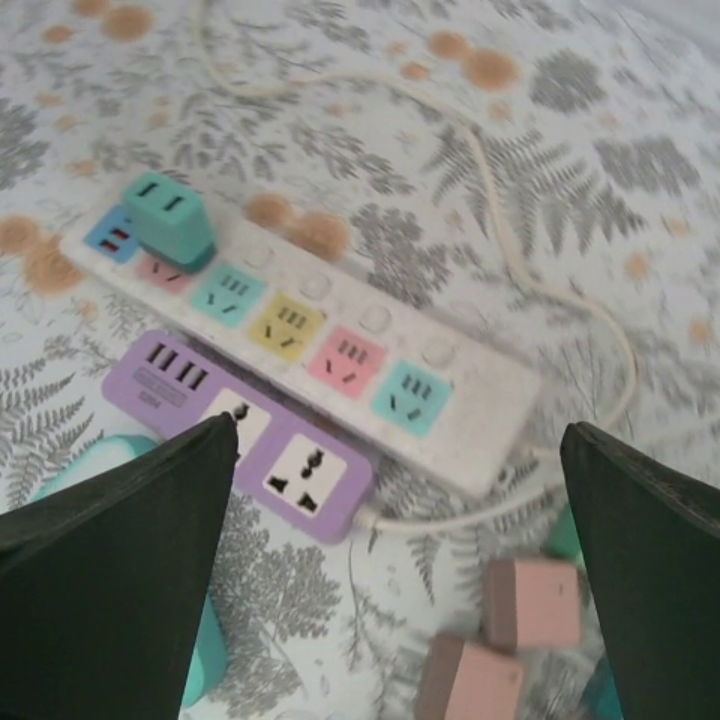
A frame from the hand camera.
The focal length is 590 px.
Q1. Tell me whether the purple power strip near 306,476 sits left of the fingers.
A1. yes

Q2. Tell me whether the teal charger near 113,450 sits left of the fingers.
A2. yes

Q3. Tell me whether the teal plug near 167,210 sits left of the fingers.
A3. yes

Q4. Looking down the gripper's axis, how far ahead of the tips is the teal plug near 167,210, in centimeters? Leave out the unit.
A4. 18

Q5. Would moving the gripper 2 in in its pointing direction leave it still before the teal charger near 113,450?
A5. yes

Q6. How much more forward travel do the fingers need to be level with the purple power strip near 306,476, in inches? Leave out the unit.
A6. 3

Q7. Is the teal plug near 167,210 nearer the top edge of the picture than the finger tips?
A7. yes

